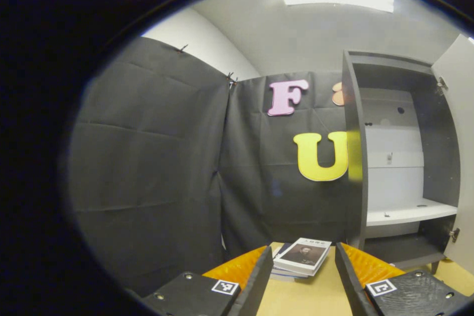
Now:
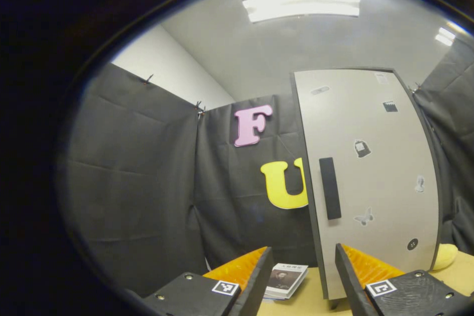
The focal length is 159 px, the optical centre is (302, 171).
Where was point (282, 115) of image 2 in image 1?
[318, 91]
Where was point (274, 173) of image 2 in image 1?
[307, 144]
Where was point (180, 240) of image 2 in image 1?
[198, 207]
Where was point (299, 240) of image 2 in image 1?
[325, 215]
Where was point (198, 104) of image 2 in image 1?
[229, 75]
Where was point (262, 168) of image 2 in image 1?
[295, 138]
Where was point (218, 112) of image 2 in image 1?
[251, 82]
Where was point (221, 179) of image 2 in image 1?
[251, 147]
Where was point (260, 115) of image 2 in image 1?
[296, 89]
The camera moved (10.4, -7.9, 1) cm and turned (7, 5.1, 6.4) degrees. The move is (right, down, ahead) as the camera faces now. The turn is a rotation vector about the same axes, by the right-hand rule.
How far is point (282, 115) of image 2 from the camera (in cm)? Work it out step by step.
Same point in image 1: (318, 91)
Lens distortion: too large to triangulate
Estimated depth: about 108.4 cm
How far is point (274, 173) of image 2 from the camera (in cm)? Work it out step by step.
Same point in image 1: (307, 144)
Lens distortion: small
Corrected for the turn = (307, 144) rotated by (-7, -5.1, -6.4) degrees = (291, 164)
Disparity in x = 291 - 274 = 17 px
Pixels from centre = 291 - 302 = -11 px
Depth = (focal length * move right - pixels from centre * move ahead) / disparity = (159 * 10.4 - (-11) * 1) / 17 = (1653.6 - (-11)) / 17 = 1664.6 / 17 = 97.9 cm
